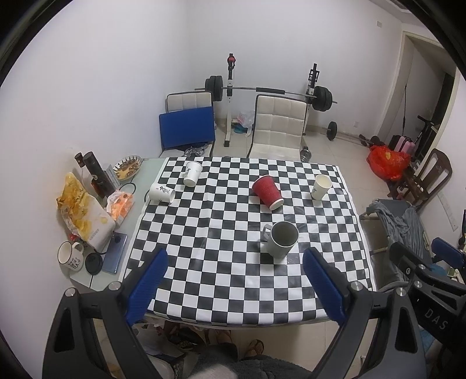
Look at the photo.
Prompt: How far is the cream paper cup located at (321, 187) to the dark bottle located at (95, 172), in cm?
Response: 86.7 cm

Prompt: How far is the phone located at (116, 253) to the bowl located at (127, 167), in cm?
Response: 46.7 cm

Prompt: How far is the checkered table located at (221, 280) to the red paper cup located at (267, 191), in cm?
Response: 33.4 cm

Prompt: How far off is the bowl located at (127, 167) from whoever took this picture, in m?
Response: 0.794 m

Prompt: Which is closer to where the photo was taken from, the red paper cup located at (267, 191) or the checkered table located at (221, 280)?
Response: the checkered table

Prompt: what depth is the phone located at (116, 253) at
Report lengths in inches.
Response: 20.4 in

